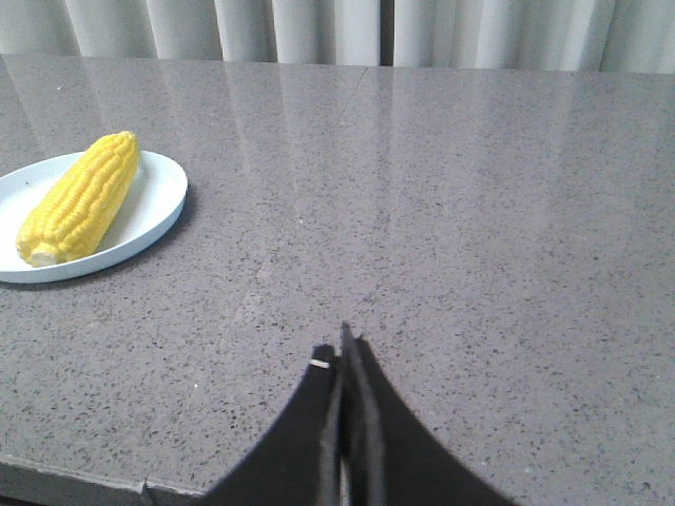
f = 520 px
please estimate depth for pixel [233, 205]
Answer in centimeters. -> 45.4
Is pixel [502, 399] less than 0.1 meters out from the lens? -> no
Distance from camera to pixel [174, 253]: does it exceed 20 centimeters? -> yes
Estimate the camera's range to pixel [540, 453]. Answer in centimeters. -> 25.6
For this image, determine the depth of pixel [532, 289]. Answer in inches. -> 13.8
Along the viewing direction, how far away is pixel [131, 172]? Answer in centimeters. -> 45.5
